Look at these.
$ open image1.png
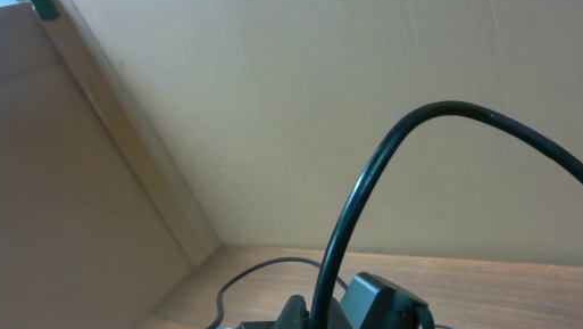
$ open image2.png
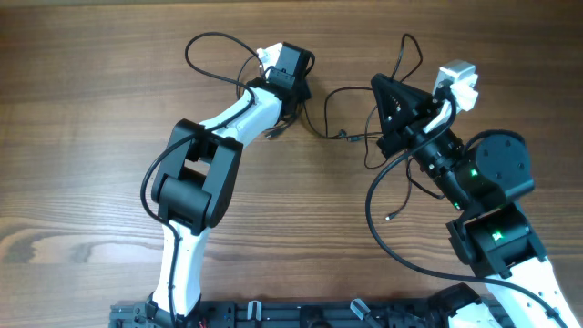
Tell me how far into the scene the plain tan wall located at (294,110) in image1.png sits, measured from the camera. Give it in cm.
~67.9 cm
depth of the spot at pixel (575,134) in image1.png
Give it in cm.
~44.3 cm
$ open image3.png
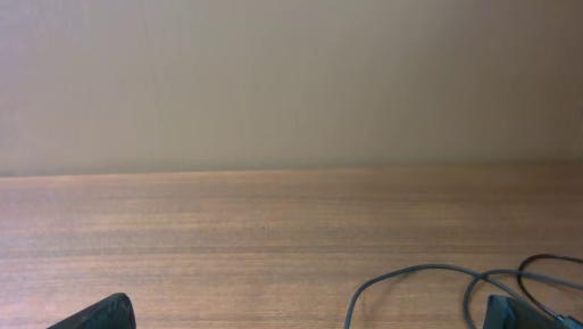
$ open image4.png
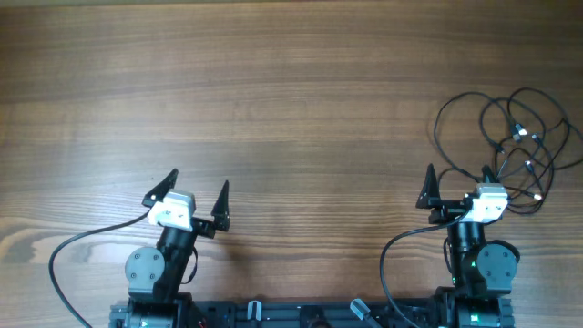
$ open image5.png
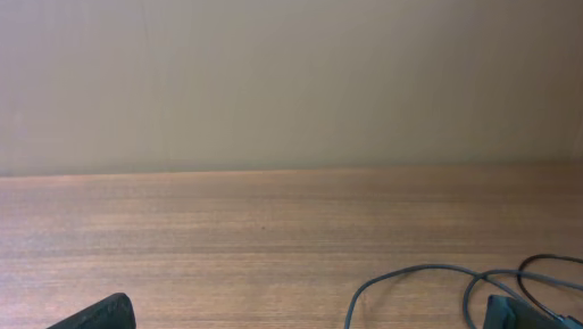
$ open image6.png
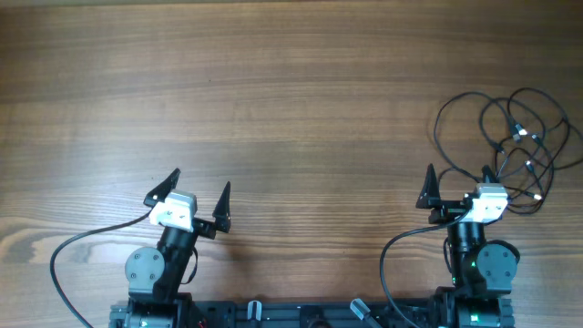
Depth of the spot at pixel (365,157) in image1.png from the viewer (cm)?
~64.7 cm
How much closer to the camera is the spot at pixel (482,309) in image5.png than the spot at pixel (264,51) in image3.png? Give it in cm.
25.5 cm
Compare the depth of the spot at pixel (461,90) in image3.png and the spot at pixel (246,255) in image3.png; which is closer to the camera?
the spot at pixel (246,255) in image3.png
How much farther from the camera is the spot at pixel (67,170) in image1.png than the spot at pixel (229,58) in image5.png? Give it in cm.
25.2 cm
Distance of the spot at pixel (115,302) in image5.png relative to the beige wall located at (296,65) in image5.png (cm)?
~53.7 cm
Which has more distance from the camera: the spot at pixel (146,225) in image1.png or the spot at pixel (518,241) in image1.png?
the spot at pixel (146,225) in image1.png
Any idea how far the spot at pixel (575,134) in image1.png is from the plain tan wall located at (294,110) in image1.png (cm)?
~42.9 cm
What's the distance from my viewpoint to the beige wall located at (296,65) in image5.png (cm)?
~58.8 cm
